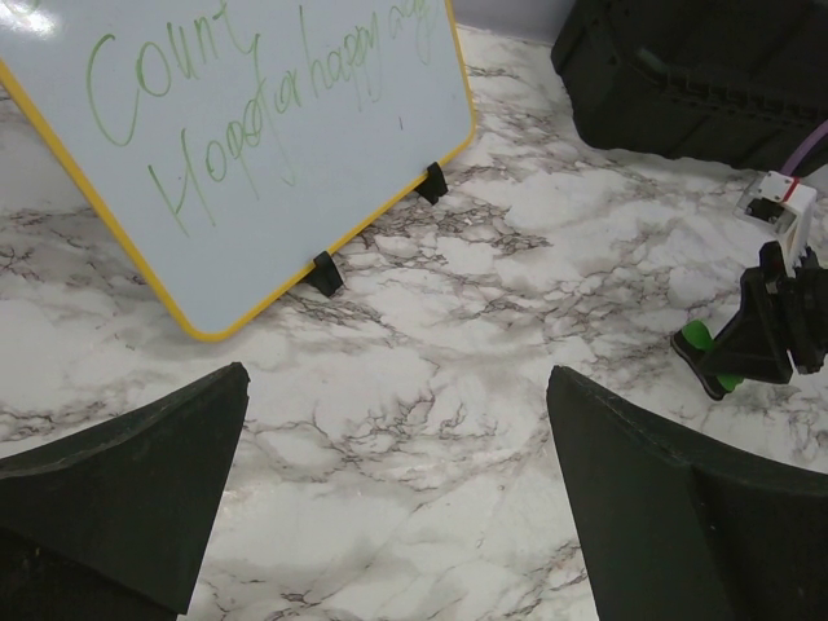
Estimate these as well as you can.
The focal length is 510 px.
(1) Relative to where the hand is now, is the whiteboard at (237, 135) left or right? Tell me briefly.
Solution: It's left for the whiteboard.
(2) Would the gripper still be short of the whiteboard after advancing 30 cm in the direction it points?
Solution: No.
